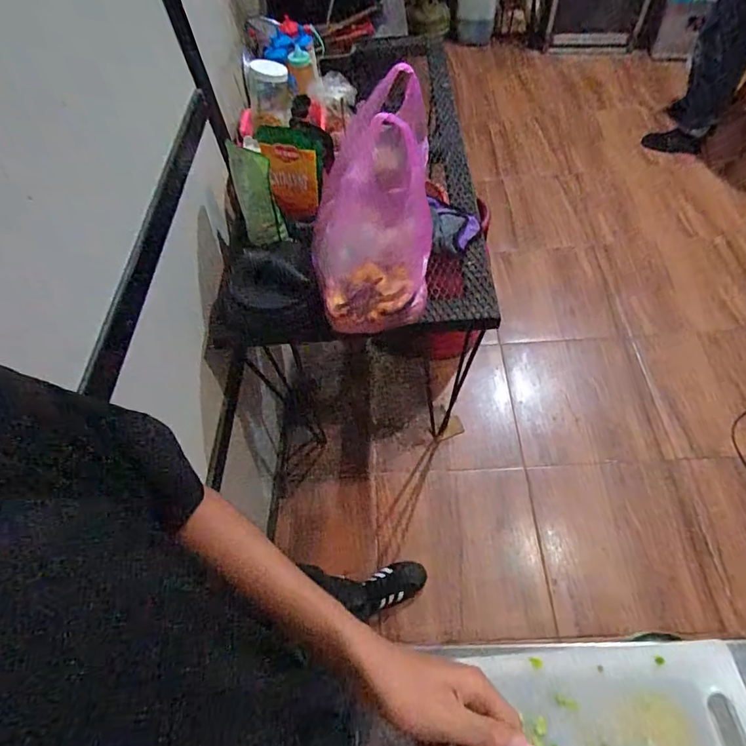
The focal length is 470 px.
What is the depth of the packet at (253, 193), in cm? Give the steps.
Opposite edges: (233, 142), (262, 247)
True span ≈ 23.0 cm
Apparent span = √((262 − 233)² + (247 − 142)²) = 109 px
Depth = focal length × true span / apparent span = 470 × 23.0 / 109 = 99.2 cm
